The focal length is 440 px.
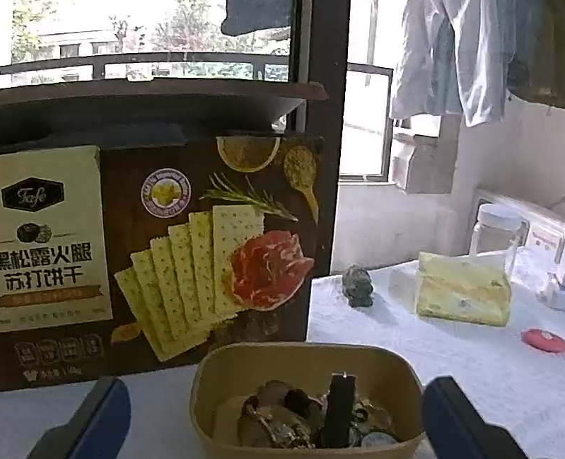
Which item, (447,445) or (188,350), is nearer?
(447,445)

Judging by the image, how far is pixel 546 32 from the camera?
1.240 meters

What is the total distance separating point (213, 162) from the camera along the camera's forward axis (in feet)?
1.131

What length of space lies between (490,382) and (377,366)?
0.457ft

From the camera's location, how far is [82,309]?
334 millimetres

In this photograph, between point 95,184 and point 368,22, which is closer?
point 95,184

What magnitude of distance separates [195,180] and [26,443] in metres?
0.255

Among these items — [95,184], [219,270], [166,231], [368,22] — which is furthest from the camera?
[368,22]

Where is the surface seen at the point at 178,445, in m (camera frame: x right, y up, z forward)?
(-0.080, -0.165, 0.297)

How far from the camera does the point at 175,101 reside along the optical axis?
1.040ft

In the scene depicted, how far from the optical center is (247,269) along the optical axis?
1.285ft

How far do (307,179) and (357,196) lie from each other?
76.19 inches

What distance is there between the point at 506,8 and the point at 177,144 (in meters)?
1.399

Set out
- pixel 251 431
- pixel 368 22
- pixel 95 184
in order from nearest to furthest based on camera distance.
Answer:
pixel 251 431 < pixel 95 184 < pixel 368 22

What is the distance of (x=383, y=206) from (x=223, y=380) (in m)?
2.098

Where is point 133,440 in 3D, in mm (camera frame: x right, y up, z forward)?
(-116, -162, 295)

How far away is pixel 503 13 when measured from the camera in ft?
3.947

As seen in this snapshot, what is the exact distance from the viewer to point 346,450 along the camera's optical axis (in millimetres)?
237

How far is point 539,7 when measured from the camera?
3.971 feet

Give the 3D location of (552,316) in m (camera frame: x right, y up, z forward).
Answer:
(0.369, -0.111, 0.501)

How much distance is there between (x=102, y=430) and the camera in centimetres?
8.7

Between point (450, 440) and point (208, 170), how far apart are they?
0.292 meters
